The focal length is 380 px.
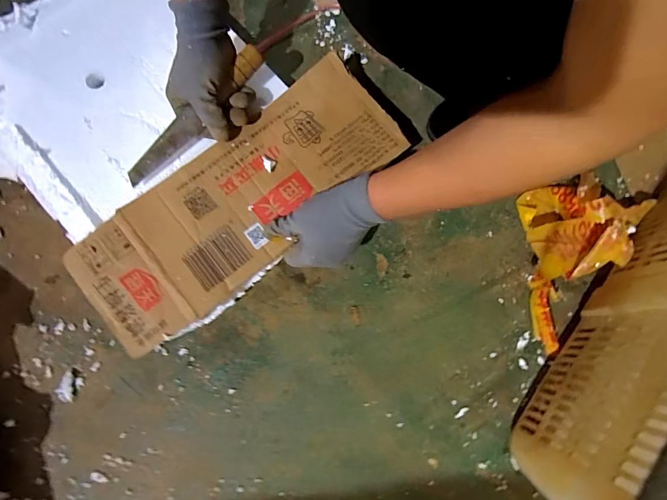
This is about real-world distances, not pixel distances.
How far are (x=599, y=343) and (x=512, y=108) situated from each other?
255mm

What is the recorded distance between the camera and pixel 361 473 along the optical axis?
1.372 ft

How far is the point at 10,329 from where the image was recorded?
1.453 ft

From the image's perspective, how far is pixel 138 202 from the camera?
42.8 centimetres

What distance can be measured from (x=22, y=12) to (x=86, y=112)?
150mm

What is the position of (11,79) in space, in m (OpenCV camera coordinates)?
(-0.391, -0.207, 0.458)

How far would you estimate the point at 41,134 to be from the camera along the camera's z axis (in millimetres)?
446

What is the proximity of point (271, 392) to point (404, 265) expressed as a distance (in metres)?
0.215

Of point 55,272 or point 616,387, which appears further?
point 55,272

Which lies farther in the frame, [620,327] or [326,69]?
[326,69]

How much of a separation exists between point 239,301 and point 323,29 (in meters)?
0.378

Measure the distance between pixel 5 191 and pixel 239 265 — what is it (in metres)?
0.326

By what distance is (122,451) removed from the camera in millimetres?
416

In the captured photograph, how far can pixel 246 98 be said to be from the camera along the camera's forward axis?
1.393 ft

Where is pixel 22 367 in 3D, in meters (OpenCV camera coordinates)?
(-0.360, 0.136, 0.437)

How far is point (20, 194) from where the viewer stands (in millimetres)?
475

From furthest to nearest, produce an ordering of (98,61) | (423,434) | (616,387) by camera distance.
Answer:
(98,61) > (423,434) > (616,387)

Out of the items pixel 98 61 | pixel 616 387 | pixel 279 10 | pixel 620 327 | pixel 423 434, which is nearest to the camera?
pixel 616 387

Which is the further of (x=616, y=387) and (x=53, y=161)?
(x=53, y=161)

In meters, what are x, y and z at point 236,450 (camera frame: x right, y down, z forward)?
(-0.107, 0.221, 0.417)

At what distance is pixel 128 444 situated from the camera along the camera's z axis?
1.368 feet

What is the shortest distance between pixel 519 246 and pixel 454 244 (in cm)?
7.9

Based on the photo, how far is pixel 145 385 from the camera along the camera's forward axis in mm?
432
